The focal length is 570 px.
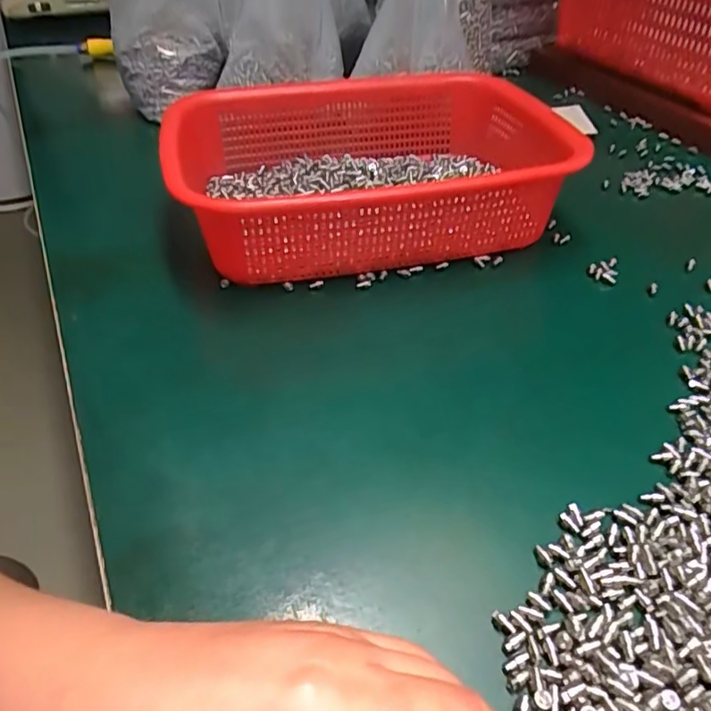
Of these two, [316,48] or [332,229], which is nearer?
[332,229]

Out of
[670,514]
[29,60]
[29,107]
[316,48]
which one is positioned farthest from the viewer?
[29,107]

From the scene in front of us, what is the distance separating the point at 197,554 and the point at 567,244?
13.26 inches

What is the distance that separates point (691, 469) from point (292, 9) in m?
0.507

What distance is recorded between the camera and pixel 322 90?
49.8cm

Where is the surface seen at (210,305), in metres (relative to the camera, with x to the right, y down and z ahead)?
(-0.099, -0.034, 0.391)

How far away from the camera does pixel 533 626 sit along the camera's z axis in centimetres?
22.2

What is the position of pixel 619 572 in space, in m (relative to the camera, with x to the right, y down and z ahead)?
(0.109, 0.089, 0.236)

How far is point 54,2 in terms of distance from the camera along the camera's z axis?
1090 millimetres

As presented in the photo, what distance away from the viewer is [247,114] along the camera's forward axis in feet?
1.567

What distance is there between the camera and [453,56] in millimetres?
533

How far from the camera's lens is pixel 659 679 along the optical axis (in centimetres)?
20.3

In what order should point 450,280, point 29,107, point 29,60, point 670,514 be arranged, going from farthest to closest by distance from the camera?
point 29,107, point 29,60, point 450,280, point 670,514

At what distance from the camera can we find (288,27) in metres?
0.563

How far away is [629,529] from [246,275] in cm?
26.6

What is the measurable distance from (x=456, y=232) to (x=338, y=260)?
82mm

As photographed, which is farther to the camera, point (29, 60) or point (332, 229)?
point (29, 60)

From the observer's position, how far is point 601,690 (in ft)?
0.665

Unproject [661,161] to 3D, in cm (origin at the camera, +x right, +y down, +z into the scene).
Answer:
(28.6, -18.1, 53.5)

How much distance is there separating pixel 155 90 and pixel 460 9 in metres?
0.334

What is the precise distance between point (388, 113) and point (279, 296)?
0.224 meters

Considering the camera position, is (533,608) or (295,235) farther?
(295,235)

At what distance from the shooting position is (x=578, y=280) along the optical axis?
0.399m
